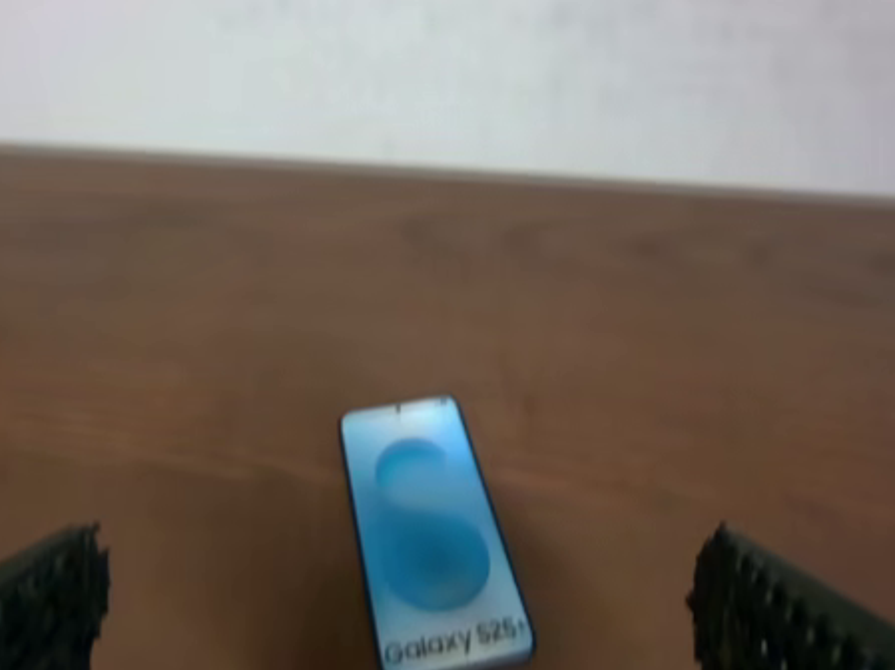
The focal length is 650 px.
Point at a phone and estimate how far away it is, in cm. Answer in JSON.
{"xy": [443, 593], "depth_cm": 31.7}
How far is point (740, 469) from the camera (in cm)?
38.1
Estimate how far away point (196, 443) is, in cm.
38.8
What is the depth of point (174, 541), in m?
0.342
